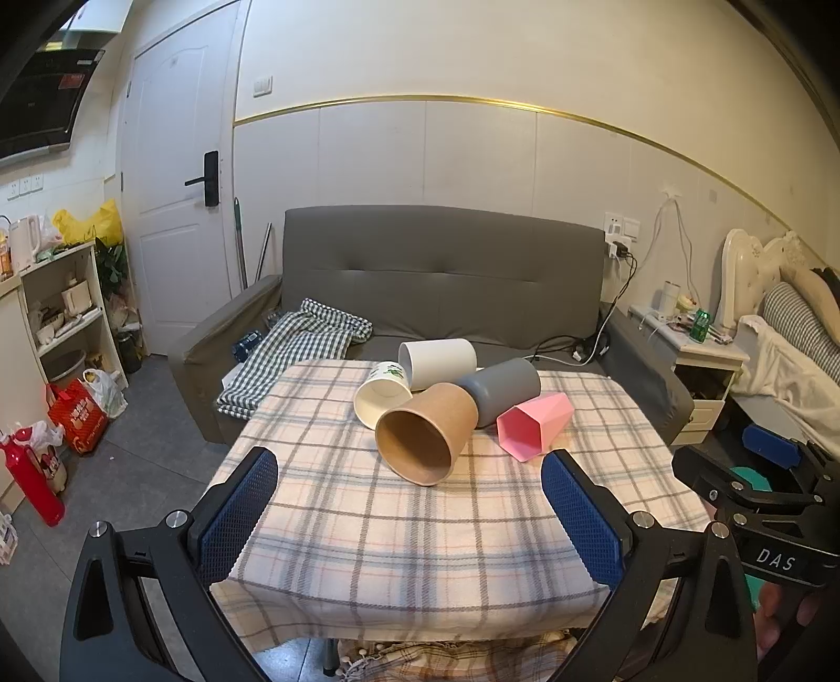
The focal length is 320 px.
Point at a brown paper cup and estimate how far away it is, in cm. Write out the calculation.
Position in the image: (421, 436)
Endpoints: (386, 461), (477, 410)
Span in pixels = sqrt((477 - 386)**2 + (461 - 410)**2) = 104 px
True span ~ 11.6 cm
Distance from the camera = focal length * true span / span in pixels = 320 * 11.6 / 104 = 35.7 cm
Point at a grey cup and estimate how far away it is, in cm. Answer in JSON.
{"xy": [500, 387], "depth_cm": 39.1}
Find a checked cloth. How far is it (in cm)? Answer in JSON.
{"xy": [319, 330], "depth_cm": 100.4}
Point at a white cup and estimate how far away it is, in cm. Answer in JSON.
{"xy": [386, 389], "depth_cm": 38.1}
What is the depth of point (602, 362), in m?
0.994
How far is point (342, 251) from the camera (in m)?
1.075
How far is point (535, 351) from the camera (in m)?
1.056
